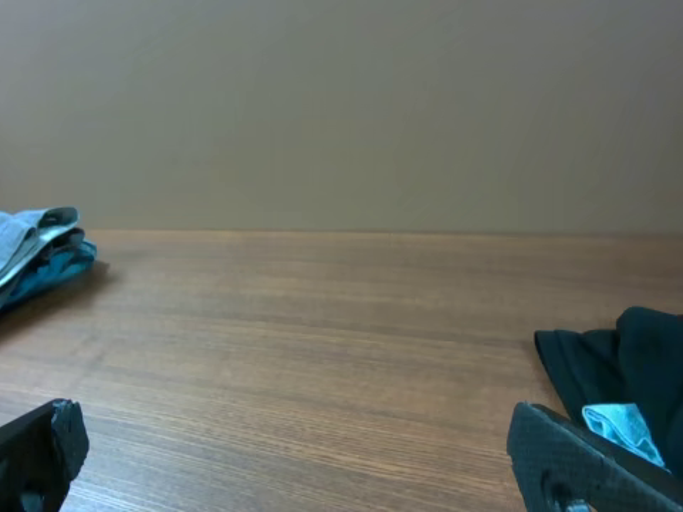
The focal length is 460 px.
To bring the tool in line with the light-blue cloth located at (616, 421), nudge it right.
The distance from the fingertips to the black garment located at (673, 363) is 34.3 cm.
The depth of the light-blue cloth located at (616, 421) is 27.9 cm.
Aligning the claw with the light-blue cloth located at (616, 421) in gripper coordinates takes 19.4 cm right and 13.7 cm down.
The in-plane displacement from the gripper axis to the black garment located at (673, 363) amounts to 25.8 cm right and 12.8 cm down.
